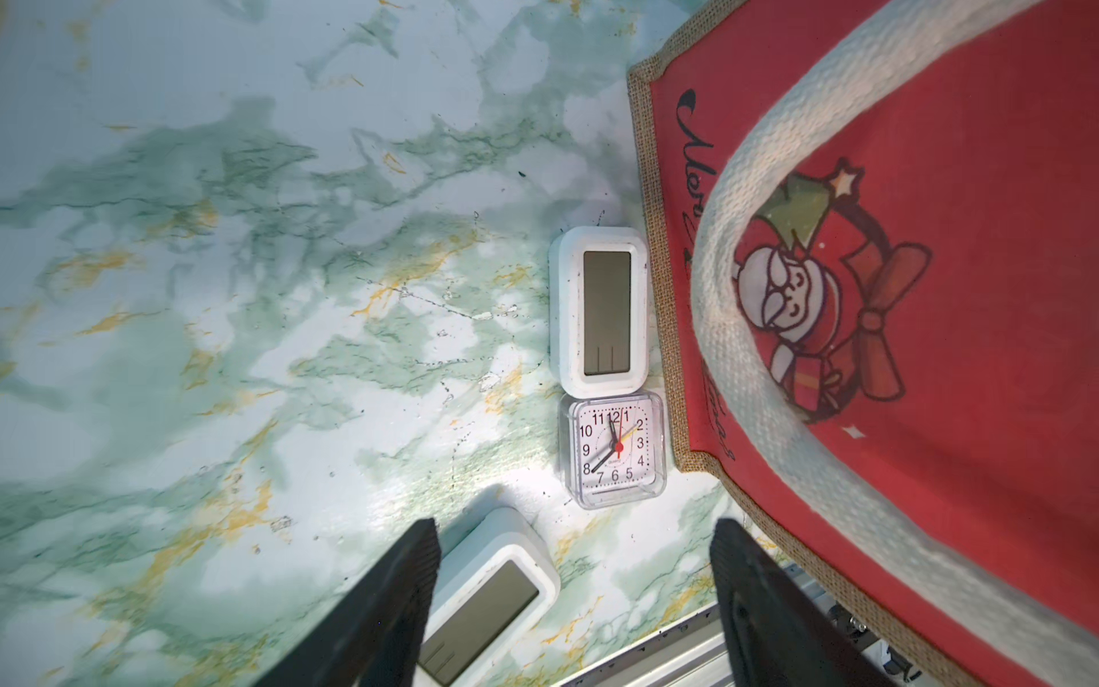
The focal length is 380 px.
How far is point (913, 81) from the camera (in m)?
0.11
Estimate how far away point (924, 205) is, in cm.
10.9
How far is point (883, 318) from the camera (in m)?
0.12
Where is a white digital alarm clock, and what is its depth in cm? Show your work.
Pixel: (597, 256)
Edges: (550, 312), (646, 312)
Apparent size = 646 - 550 = 96 px
Actual size ≈ 5.5 cm
Distance from the camera = focal length * actual size / apparent size = 380 * 5.5 / 96 = 21.8 cm
